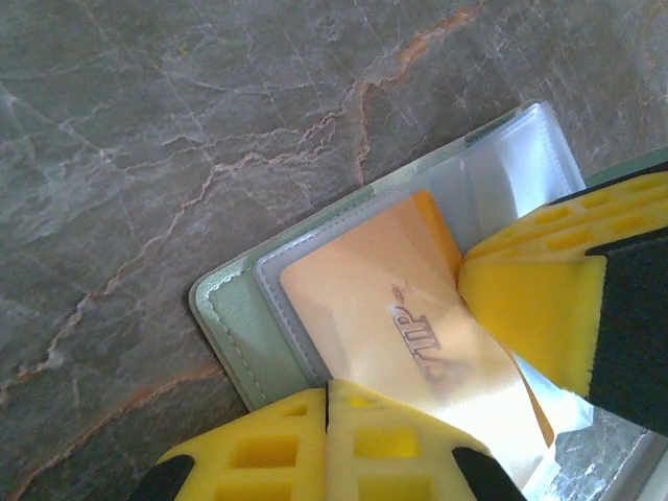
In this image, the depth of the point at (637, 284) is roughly 8.2cm.
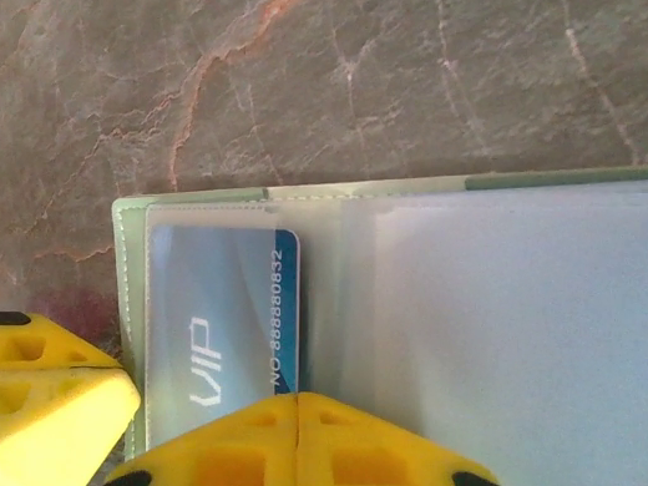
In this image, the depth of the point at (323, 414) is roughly 8.2cm.
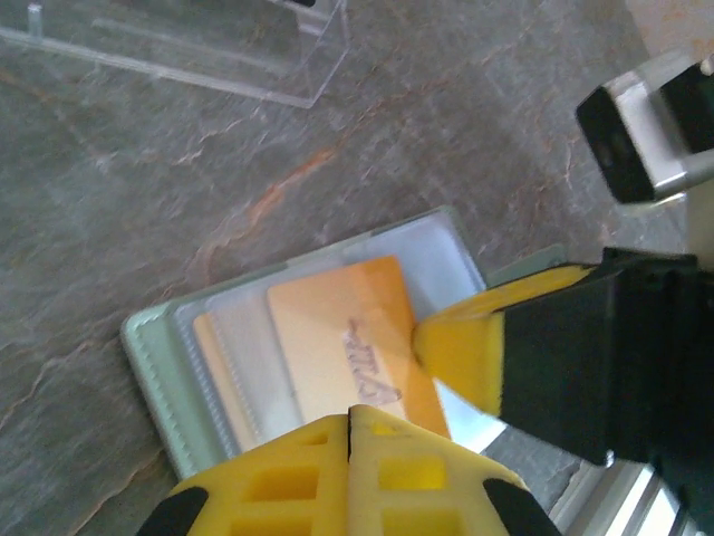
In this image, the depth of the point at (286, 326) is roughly 14.2cm.
